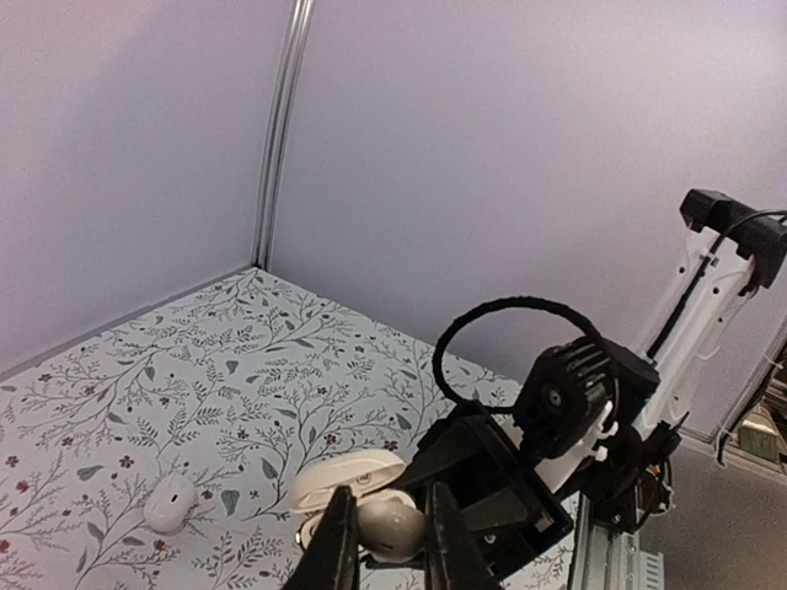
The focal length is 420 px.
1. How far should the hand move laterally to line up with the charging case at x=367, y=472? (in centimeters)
left: 1.0 cm
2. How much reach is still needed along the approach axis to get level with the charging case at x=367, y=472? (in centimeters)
5.0 cm
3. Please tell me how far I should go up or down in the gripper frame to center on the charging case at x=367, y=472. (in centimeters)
down: 4.9 cm
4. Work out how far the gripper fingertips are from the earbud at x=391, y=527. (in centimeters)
1.7 cm
